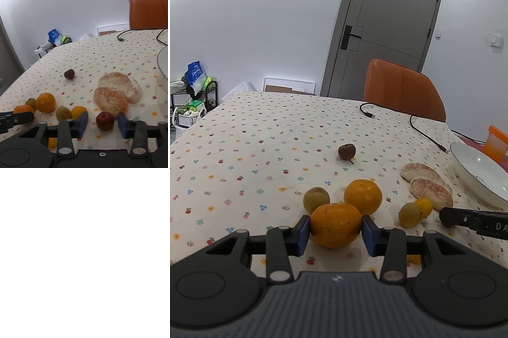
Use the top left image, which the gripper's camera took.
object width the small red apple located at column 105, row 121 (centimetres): 2
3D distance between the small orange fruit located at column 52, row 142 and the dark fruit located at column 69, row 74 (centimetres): 17
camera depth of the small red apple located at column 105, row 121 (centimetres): 15
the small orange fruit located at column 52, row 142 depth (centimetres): 13
